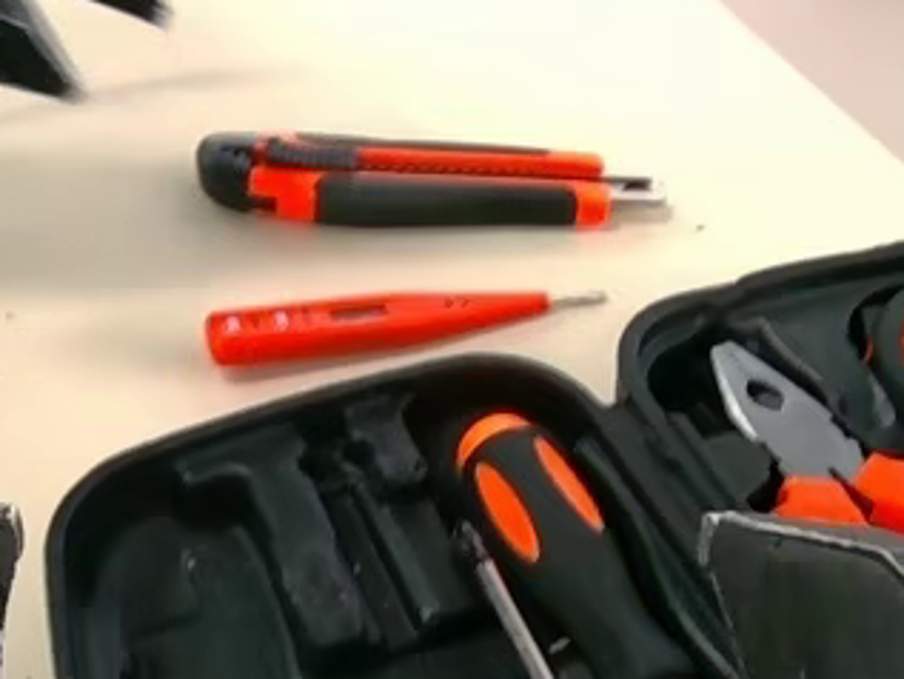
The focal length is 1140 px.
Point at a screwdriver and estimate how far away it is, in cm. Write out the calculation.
Pixel: (323, 329)
Edges: (206, 340), (601, 302)
Span in the image = √((601 − 206)² + (340 − 302)²) = 397 px
True span ≈ 12.3 cm
Depth = focal length × true span ÷ span in the image = 1140 × 12.3 ÷ 397 = 35.3 cm
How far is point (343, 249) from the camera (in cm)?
37.4
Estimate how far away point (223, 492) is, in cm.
28.2
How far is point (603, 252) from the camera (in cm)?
36.8
